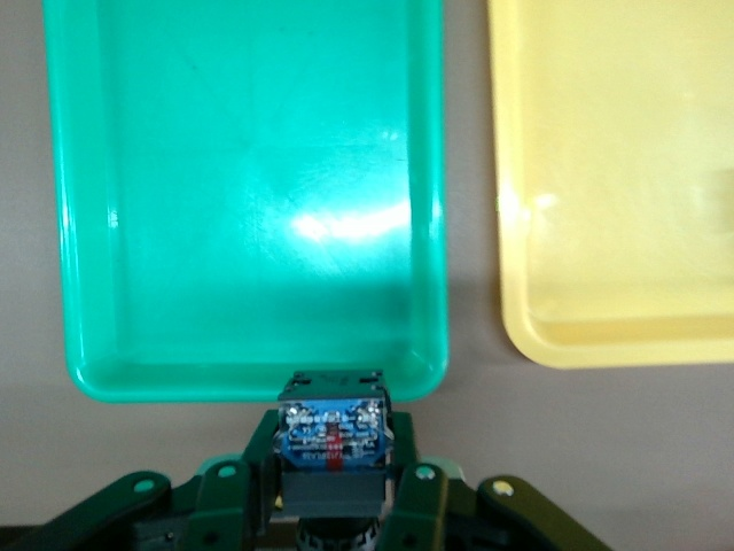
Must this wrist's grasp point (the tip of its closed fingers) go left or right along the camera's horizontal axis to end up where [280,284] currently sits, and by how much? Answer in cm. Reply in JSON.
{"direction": "left", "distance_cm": 5.1}

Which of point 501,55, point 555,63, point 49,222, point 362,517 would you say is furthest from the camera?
point 49,222

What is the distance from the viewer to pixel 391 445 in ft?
0.45

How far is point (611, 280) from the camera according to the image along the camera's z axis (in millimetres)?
298

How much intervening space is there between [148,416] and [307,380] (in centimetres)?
22.3

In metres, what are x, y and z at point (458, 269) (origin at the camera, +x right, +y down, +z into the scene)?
(0.060, -0.006, 0.302)

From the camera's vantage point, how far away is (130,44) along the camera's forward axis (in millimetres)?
302

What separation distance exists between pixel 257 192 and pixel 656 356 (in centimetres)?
28.1

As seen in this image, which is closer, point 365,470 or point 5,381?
point 365,470

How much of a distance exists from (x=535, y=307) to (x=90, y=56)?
346 mm

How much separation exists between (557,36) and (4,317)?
43.3 cm

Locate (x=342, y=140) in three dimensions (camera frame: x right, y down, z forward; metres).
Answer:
(-0.019, -0.092, 0.300)

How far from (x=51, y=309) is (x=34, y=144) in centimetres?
11.8

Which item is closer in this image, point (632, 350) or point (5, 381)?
point (632, 350)

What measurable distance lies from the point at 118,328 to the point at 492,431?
27.3 centimetres

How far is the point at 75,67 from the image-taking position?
0.29 meters

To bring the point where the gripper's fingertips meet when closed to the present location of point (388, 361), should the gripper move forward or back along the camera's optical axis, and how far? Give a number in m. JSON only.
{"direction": "forward", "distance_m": 0.142}

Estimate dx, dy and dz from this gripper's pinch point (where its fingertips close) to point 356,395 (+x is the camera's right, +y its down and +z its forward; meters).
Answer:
(0.006, -0.022, -0.021)

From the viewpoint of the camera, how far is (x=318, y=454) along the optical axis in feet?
0.46

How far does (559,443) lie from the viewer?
30.7 cm

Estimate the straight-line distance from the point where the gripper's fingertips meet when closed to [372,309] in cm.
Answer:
14.7

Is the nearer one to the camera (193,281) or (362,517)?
(362,517)

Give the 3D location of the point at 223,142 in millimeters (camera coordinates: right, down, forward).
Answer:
(-101, -92, 304)

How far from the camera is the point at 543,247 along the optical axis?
29.8 cm

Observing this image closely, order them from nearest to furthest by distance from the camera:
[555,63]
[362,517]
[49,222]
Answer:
1. [362,517]
2. [555,63]
3. [49,222]

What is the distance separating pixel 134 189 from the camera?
1.012 ft

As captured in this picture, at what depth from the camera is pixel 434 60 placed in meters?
0.27
